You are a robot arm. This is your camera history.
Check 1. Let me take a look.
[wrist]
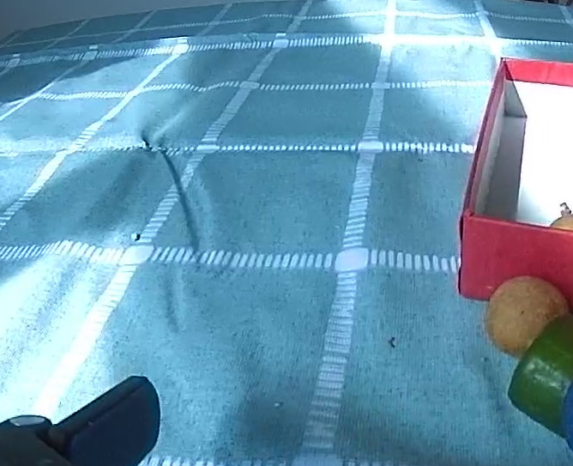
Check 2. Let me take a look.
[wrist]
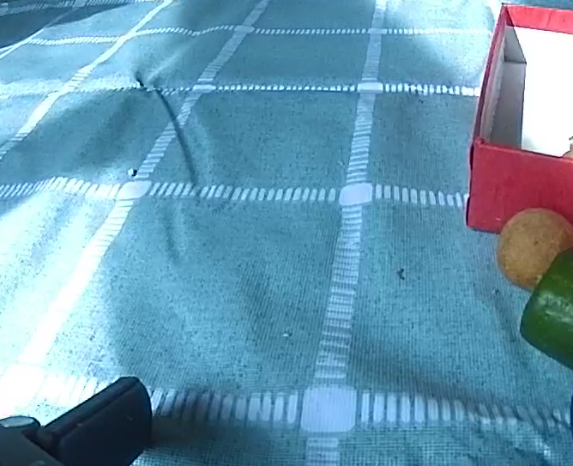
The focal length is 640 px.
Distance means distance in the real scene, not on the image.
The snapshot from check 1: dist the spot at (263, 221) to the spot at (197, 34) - 36.7 centimeters.
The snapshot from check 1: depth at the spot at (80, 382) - 20.2 centimeters.
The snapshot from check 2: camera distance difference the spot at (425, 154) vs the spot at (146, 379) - 9.2 centimeters.
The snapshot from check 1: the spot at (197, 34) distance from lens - 58.8 centimeters.
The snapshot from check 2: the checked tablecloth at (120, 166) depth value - 27.6 centimeters.
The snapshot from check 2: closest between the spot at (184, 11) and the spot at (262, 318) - The spot at (262, 318).
